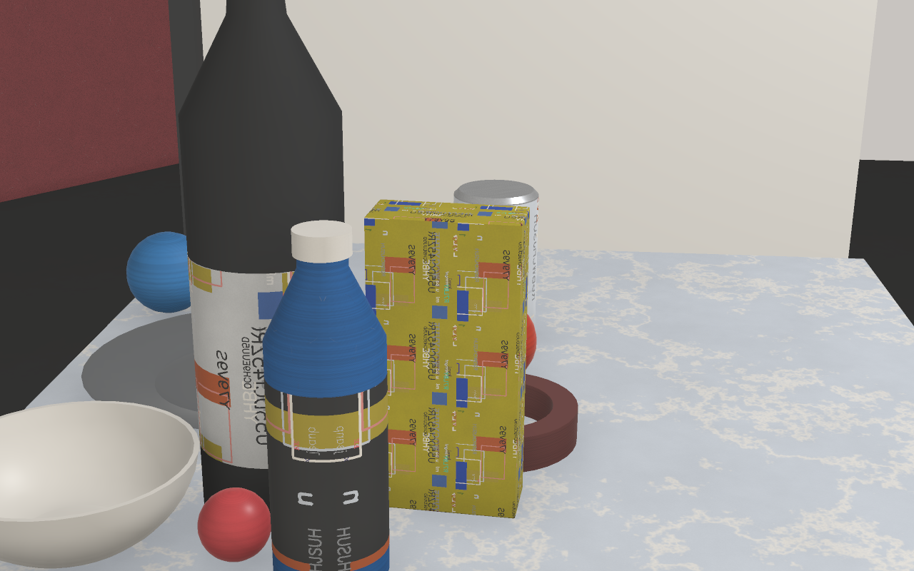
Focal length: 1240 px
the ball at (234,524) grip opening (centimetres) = 4
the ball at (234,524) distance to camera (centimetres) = 66
